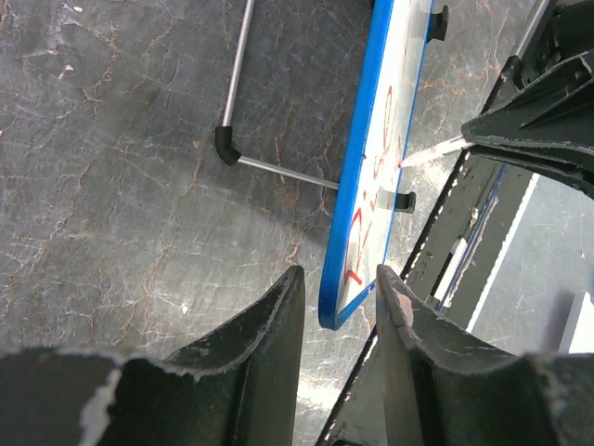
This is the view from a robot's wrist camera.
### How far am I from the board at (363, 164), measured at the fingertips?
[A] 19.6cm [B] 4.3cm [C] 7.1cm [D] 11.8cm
B

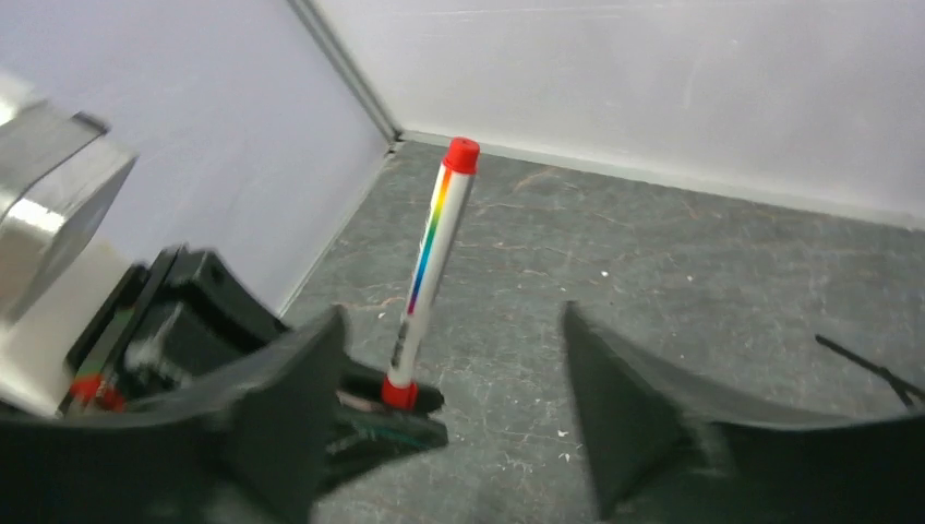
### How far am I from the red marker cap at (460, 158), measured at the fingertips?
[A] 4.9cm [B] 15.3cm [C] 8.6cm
A

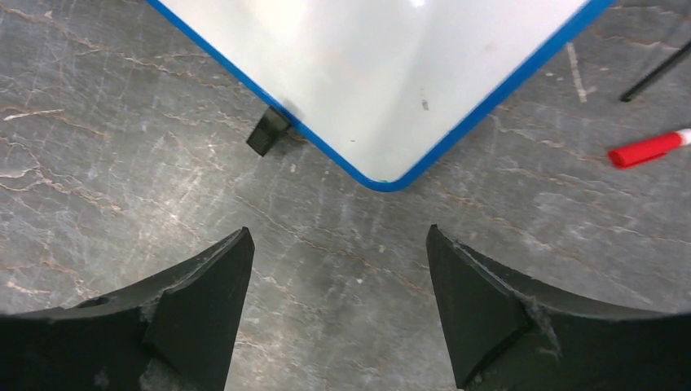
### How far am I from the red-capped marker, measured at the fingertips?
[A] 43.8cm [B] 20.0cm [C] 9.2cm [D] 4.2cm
B

